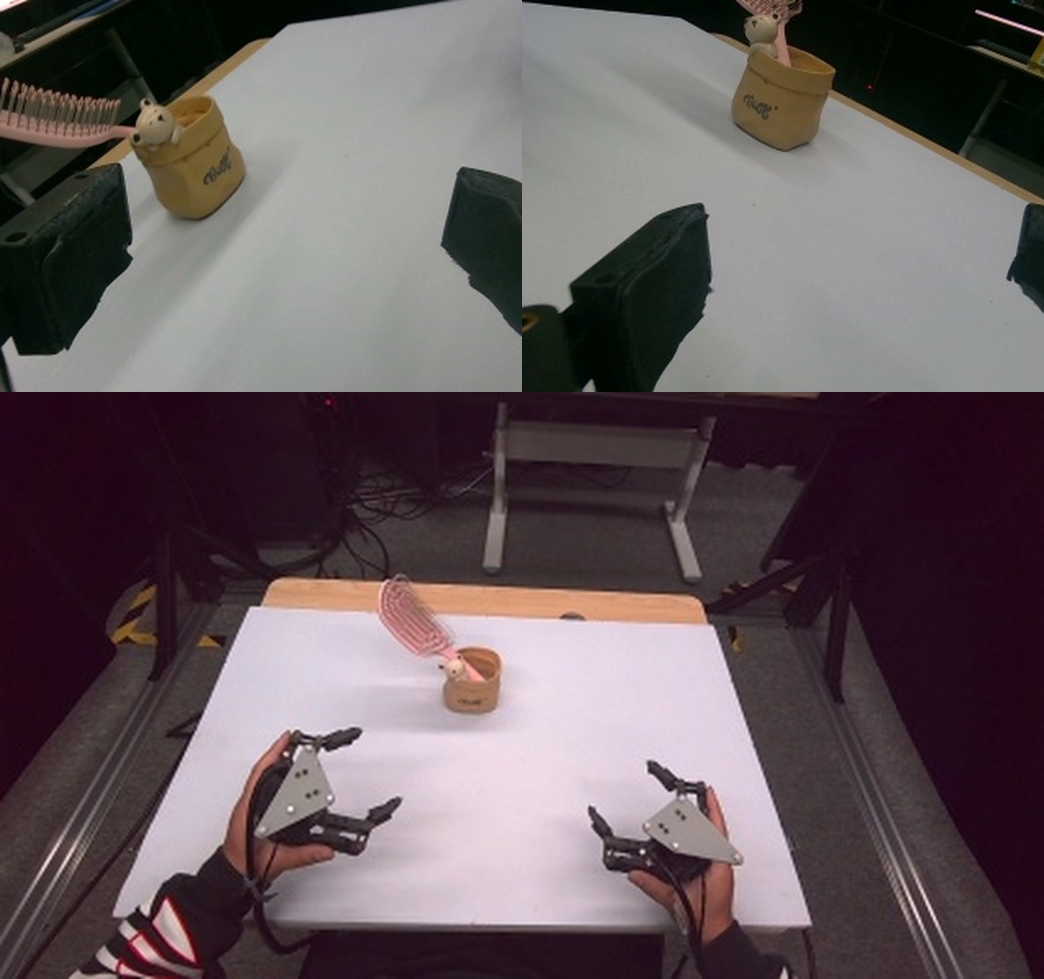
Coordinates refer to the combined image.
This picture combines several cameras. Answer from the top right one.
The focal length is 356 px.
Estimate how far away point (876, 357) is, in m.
0.178
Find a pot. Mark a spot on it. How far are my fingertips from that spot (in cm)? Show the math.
Where the fingertips would meet: pixel (860, 216), depth ≈ 11.2 cm
Pot: pixel (782, 103), depth ≈ 30.5 cm
Ahead = object depth - fingertip depth = 30.5 - 11.2 = 19.3 cm
Right of the fingertips ≈ -5.2 cm
Down from the fingertips ≈ -8.6 cm
Total distance = sqrt(ahead^2 + right^2 + down^2) = sqrt(19.3^2 + (-5.2)^2 + (-8.6)^2) = 21.8 cm
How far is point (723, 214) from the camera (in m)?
0.232
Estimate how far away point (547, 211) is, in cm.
19.1
